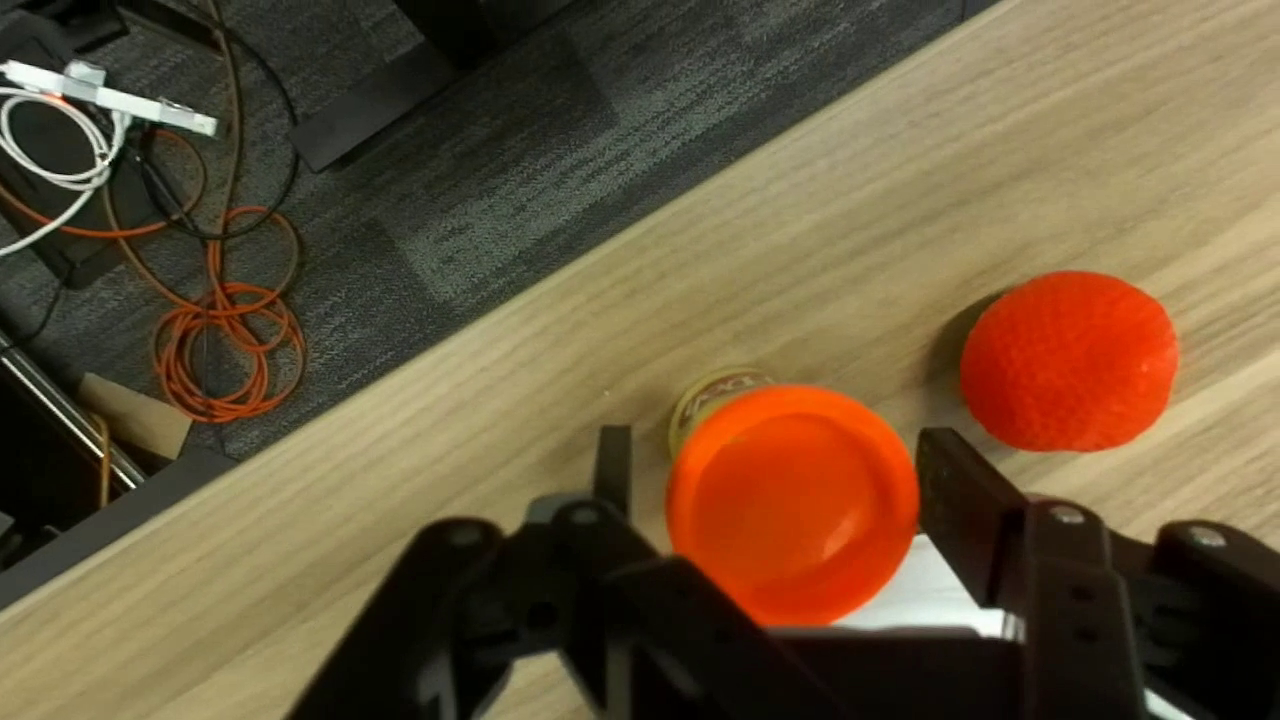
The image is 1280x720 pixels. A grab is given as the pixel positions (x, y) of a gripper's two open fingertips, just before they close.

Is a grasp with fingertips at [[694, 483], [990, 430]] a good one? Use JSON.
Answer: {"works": false, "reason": "finger_hits_object"}

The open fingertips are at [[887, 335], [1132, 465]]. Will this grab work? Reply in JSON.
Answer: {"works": true}

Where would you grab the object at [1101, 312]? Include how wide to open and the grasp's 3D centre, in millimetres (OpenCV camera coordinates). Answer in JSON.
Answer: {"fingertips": [[980, 475], [1086, 227]], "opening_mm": 66, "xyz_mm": [97, -2, 183]}

